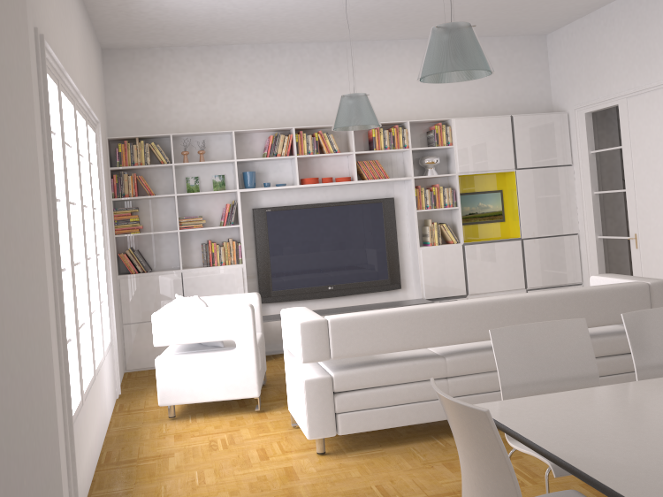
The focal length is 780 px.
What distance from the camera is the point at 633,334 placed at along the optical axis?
363cm

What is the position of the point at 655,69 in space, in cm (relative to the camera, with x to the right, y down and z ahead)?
(321, -177, 759)

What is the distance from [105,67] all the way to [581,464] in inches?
297

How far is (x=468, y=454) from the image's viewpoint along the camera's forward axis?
2.47m

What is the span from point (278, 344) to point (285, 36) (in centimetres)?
347

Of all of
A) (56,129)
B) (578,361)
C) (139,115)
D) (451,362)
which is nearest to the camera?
(578,361)

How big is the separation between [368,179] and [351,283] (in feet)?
3.99

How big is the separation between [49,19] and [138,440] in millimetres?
2963

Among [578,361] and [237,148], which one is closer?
[578,361]

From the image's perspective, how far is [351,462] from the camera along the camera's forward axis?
15.7 ft

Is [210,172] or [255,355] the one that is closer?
[255,355]

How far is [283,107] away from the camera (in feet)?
29.6

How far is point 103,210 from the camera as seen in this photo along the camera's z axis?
7062 millimetres

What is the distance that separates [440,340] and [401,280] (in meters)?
4.23

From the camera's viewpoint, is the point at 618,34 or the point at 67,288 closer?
the point at 67,288

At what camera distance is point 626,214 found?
9766mm

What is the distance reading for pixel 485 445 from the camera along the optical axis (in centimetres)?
228

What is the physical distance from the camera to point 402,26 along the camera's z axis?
8554mm

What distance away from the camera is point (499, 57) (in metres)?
9.53

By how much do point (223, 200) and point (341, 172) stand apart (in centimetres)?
140

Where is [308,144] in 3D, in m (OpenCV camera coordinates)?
(-0.25, -1.17, 8.76)

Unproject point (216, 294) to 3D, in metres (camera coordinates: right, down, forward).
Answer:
(-1.24, 0.49, 8.54)

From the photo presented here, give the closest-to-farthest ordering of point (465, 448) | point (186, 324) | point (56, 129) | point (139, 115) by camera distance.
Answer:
1. point (465, 448)
2. point (56, 129)
3. point (186, 324)
4. point (139, 115)
